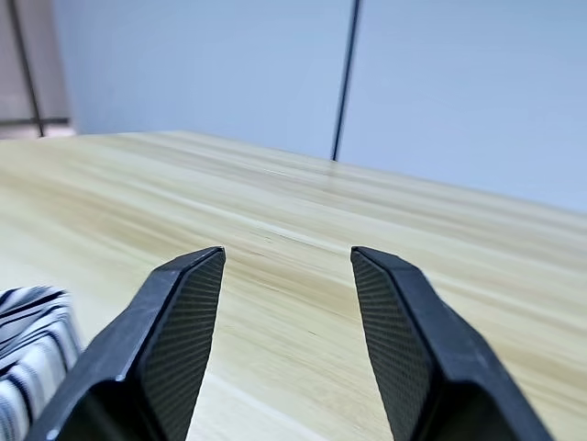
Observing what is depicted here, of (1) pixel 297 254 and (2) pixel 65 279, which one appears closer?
(2) pixel 65 279

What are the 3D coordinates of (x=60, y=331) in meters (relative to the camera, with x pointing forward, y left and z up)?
(0.135, 0.113, -0.046)

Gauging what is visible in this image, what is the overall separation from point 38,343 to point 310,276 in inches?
7.36

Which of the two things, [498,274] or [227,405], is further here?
[498,274]

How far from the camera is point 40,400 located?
11.4 cm

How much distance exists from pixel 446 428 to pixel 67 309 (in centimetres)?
18.2

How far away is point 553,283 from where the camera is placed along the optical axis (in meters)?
0.304

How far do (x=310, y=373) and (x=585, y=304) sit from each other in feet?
0.987

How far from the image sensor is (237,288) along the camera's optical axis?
228mm

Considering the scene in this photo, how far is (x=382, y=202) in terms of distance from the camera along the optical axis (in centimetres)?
49.9

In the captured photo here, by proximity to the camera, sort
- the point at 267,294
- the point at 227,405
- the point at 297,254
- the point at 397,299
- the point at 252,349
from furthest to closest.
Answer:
1. the point at 297,254
2. the point at 267,294
3. the point at 252,349
4. the point at 227,405
5. the point at 397,299

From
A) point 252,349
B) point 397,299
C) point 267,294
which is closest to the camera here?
point 397,299

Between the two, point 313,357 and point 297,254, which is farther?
point 297,254

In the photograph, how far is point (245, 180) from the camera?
516 millimetres

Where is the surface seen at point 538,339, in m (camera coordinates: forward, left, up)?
(0.216, -0.192, -0.081)

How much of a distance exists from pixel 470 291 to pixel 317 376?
0.189m

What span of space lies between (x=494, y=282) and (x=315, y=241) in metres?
0.190

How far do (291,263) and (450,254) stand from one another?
205mm

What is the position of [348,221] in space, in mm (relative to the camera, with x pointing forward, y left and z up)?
(392, -77, 20)

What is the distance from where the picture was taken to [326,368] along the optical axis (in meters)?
0.168

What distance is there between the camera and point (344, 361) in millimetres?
175

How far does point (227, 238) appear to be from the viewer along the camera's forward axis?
30.5 centimetres

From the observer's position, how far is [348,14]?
730 mm
